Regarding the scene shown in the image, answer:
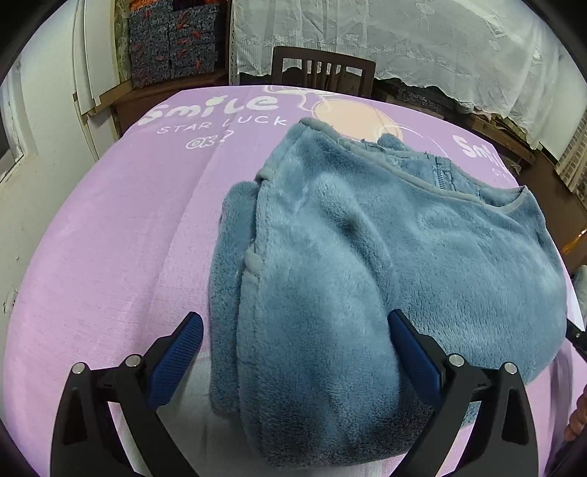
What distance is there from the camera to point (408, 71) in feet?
2.174

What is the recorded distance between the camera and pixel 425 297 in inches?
4.25

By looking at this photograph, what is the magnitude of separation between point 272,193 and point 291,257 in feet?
0.115

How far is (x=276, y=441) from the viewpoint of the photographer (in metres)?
0.063

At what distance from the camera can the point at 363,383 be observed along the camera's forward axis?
7.5cm

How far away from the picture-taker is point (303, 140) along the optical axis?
126 mm

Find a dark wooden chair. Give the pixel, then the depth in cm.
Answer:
[323,73], 62.6 cm

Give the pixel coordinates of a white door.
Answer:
(44, 121)

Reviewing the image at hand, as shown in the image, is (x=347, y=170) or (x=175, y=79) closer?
(x=347, y=170)

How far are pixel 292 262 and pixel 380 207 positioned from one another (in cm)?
7.3

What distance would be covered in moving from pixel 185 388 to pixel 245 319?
5.3 cm

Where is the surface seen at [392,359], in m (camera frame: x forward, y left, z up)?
(0.085, -0.044, -0.049)

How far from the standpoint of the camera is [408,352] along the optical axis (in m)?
0.079

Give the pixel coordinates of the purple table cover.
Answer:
(128,228)

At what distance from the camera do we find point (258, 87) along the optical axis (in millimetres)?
350

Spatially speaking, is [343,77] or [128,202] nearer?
[128,202]

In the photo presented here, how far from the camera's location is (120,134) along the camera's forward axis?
2.765 ft

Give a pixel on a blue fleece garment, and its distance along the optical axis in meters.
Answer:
(367,264), 0.111 meters

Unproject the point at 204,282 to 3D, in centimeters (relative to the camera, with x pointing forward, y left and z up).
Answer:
(12.6, 5.3, -1.9)

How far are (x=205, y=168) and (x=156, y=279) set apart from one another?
12.1 cm

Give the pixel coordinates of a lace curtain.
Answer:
[422, 44]

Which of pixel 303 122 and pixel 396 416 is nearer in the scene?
pixel 396 416
